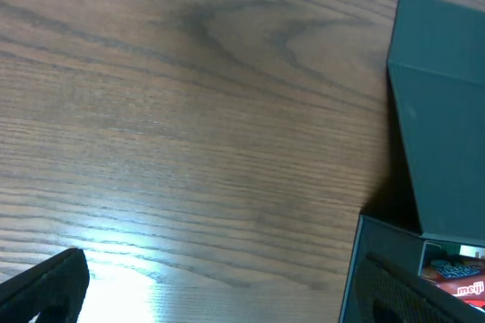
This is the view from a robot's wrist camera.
Horizontally in the image, which side of the red Hello Panda carton at (465, 276) is the gripper on?
(A) left
(B) right
=> A
which way to slide the lid at (445, 64) so it lines up with the gripper, left or right in the photo?
(A) right
(B) left
=> B
What's the vertical direction in the image for the gripper to approach the lid at (445, 64)?
(A) down
(B) up
=> B
Choose down or up: on screen, which way is the red Hello Panda carton at (465, 276) from the lid at (445, 64)?
(A) up
(B) down
=> B
